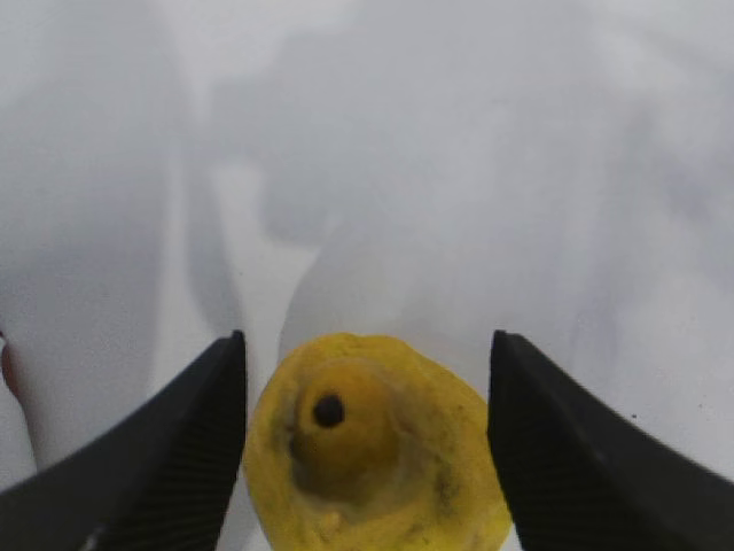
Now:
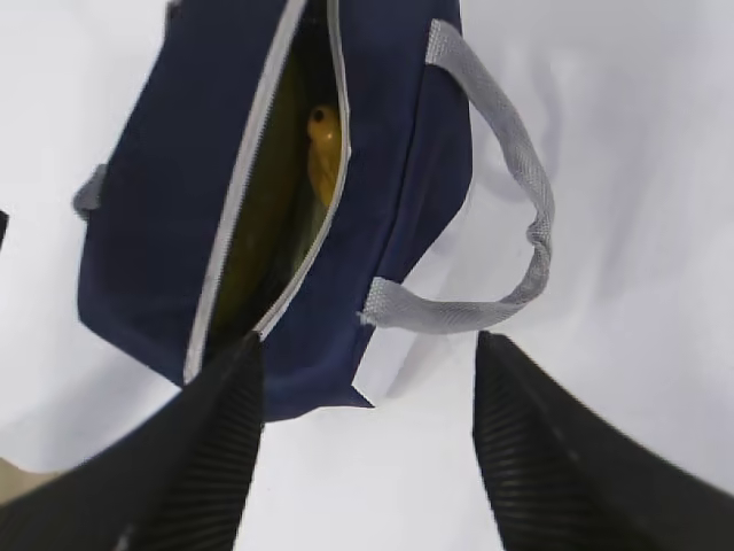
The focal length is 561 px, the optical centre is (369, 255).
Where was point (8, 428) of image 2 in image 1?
out of view
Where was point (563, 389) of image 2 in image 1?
on the gripper
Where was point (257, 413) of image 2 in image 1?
on the gripper
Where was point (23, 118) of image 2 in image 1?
out of view
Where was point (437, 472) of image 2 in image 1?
out of view
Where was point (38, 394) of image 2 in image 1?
out of view
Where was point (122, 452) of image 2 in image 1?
on the gripper
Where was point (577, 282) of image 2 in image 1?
out of view
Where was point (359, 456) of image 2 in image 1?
out of view
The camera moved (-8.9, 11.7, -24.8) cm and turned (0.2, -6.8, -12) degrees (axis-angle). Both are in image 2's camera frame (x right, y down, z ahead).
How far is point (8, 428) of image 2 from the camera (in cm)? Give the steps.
Same point in image 1: out of view, so can't triangulate
Estimated depth ≈ 46.9 cm
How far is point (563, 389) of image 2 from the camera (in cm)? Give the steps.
Same point in image 1: it moves with the camera, so can't triangulate
Estimated depth ≈ 9.2 cm
